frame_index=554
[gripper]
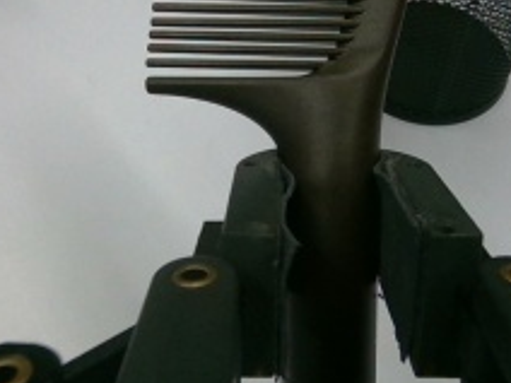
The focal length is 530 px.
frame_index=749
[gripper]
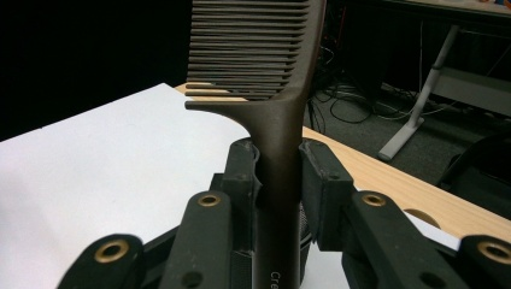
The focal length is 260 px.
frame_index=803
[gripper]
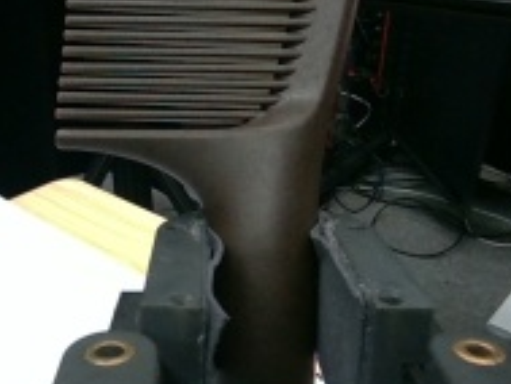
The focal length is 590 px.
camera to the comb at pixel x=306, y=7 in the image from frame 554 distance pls 8.8 centimetres
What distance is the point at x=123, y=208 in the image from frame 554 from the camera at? 23.7 centimetres
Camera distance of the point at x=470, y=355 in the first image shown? 7.1 centimetres
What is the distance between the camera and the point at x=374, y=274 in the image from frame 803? 8.2 centimetres
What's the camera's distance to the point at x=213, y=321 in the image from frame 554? 6.2 centimetres
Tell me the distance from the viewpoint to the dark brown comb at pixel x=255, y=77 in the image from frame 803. 9.9 centimetres
